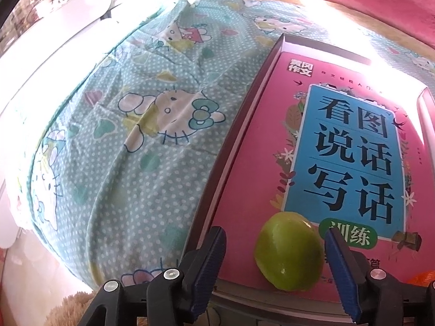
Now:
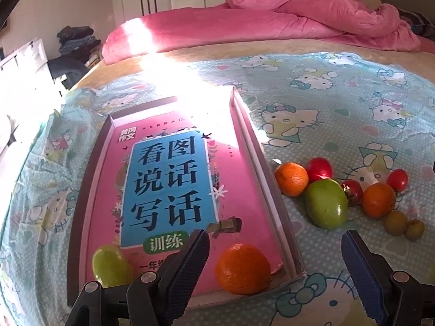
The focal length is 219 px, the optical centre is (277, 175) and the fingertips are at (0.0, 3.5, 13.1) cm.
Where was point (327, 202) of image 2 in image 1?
out of view
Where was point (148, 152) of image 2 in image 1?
[332, 105]
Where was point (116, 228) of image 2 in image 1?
[281, 185]
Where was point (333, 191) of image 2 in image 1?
out of view
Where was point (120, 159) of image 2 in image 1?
[292, 93]
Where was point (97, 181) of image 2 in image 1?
[255, 104]
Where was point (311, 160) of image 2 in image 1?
out of view
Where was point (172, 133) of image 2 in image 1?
[360, 98]
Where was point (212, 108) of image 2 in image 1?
[400, 95]
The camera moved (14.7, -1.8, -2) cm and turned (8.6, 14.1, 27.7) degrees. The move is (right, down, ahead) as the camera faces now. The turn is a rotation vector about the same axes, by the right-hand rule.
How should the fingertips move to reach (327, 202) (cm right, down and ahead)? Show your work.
In image 1: out of view, so can't triangulate
Depth by eye ≈ 20.7 cm
Right of the camera = (x - centre x) × depth / focal length = (327 - 277) × 20.7 / 219 = 4.7 cm
Down from the camera = (y - centre y) × depth / focal length = (202 - 175) × 20.7 / 219 = 2.6 cm
From the fingertips = (right, down, depth) - fingertips = (4.7, 2.6, 20.7) - (0.0, 3.5, 13.1) = (4.7, -0.9, 7.6) cm
If I closed now, would that point be between the fingertips? no
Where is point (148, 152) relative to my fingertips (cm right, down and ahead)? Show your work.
In image 1: (332, 105)
Lens distortion: too large to triangulate
Depth by eye ≈ 26.2 cm
Right of the camera ≈ -17.6 cm
Down from the camera ≈ -3.1 cm
From the fingertips = (right, down, depth) - fingertips = (-17.6, -3.1, 26.2) - (0.0, 3.5, 13.1) = (-17.6, -6.6, 13.1) cm
If I closed now, would that point be between the fingertips? no
